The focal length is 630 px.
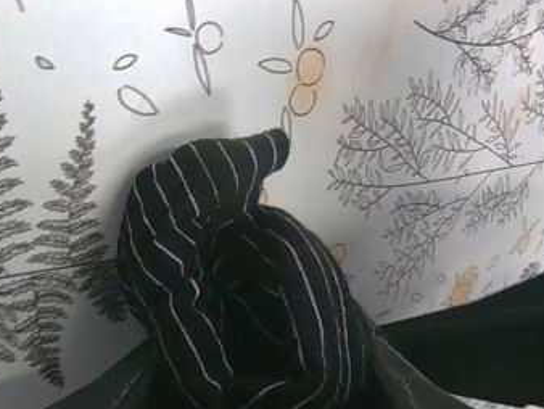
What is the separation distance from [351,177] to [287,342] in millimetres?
71

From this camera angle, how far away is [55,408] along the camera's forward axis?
9.5 cm

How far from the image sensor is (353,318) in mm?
130

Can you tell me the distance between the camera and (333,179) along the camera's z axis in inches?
6.96

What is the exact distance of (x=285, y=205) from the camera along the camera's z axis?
0.546 feet

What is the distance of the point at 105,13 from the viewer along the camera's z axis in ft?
0.387

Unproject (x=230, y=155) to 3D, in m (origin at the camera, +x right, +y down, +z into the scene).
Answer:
(-0.008, -0.010, 0.132)

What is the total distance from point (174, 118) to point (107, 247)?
3.0 centimetres

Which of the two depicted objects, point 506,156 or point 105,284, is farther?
point 506,156

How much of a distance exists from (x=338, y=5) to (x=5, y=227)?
0.093m

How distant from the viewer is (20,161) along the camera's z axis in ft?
0.377

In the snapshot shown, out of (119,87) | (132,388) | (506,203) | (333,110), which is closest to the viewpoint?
(132,388)

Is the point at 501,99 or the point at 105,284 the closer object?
the point at 105,284

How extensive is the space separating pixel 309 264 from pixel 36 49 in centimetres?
6.4

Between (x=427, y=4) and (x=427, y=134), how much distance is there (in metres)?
0.040

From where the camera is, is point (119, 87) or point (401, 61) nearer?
point (119, 87)

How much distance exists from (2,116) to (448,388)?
0.482 ft

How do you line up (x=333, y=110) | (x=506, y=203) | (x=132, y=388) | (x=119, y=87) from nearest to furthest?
(x=132, y=388) → (x=119, y=87) → (x=333, y=110) → (x=506, y=203)

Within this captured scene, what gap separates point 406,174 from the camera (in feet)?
0.657

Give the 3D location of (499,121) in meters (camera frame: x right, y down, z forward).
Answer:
(0.081, -0.029, 0.229)

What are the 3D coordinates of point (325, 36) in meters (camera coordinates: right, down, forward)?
(0.013, -0.040, 0.158)

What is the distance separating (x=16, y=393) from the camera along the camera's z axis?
0.420 ft

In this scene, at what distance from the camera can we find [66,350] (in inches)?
5.26
